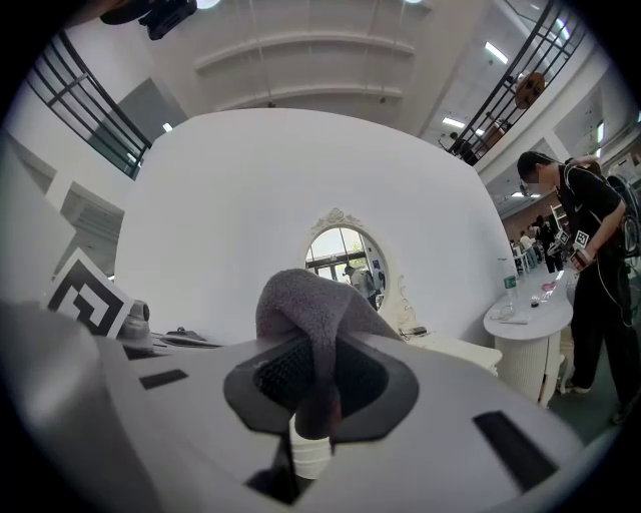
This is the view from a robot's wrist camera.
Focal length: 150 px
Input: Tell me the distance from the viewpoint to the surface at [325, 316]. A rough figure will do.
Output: 9 cm
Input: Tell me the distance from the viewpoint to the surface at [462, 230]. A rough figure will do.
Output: 88 cm
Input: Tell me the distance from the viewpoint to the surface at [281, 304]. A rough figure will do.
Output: 9 cm
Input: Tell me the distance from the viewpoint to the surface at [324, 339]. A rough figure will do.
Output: 9 cm
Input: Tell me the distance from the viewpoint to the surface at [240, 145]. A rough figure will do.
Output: 100 cm
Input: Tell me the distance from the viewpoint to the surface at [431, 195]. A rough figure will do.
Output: 94 cm
